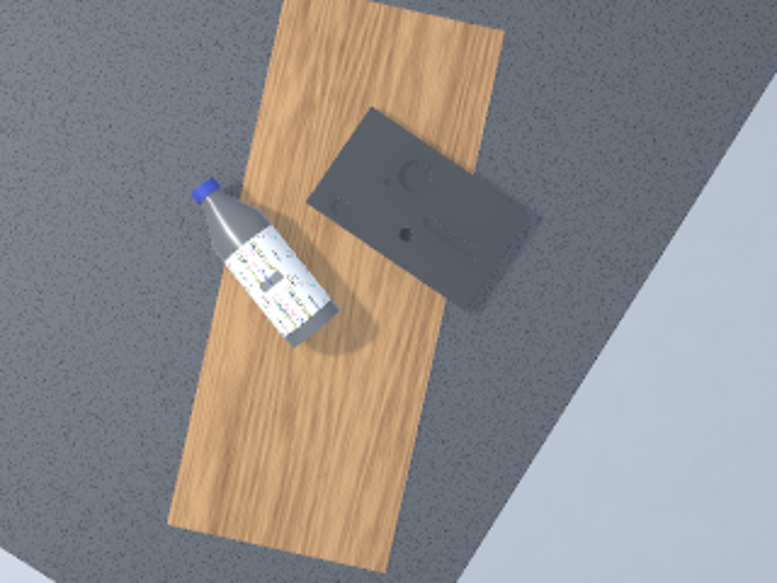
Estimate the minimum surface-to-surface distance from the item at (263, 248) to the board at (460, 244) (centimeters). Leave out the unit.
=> 4.4
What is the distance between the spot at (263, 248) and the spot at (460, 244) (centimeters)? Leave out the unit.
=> 21.3
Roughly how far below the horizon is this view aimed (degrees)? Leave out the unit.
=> 85
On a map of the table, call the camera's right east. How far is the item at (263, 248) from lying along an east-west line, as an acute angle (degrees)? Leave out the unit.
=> 51
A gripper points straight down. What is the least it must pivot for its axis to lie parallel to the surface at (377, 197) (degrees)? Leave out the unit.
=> 89
